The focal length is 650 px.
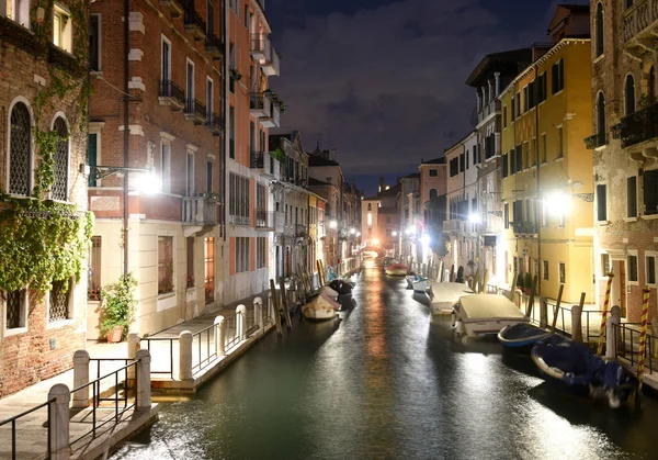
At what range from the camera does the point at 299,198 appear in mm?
52844

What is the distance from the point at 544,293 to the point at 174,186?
19.8 meters

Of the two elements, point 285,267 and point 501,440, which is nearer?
point 501,440

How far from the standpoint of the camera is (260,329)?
2362 centimetres

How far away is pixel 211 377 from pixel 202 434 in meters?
4.31

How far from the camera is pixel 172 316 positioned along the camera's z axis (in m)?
22.3

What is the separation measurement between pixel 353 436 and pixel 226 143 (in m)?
20.0

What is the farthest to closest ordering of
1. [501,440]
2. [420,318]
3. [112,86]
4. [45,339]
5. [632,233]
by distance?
[420,318] → [632,233] → [112,86] → [45,339] → [501,440]

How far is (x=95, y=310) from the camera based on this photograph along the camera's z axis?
19.2 meters

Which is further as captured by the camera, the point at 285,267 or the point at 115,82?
the point at 285,267

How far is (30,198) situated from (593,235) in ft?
73.0

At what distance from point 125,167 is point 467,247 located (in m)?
37.6

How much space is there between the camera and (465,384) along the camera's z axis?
54.5 feet

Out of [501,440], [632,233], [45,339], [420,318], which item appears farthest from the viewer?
[420,318]

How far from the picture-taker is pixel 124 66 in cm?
1928

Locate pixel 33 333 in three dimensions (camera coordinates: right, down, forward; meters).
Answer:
(-6.22, 2.17, 13.62)

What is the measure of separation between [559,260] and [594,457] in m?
20.8

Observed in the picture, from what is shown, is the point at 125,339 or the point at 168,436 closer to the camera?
the point at 168,436

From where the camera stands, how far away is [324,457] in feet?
36.2

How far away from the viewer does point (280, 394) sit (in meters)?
15.5

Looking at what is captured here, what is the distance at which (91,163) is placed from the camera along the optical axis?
19.4m

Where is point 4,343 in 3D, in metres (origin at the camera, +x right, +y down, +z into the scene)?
(-6.32, 2.20, 12.64)

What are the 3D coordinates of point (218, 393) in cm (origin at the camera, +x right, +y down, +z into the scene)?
(-259, 385, 1524)
